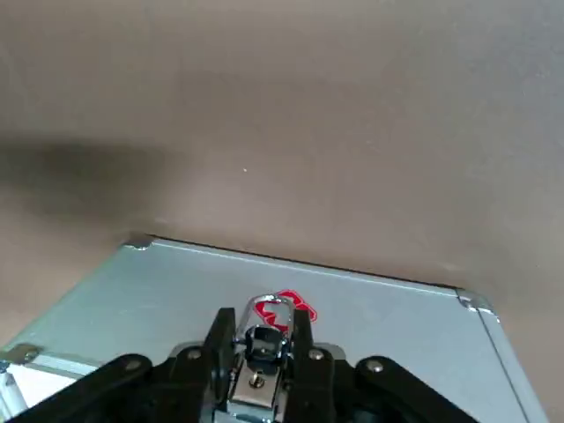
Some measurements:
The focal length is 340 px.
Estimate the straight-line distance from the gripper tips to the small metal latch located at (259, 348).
approx 1.5 cm
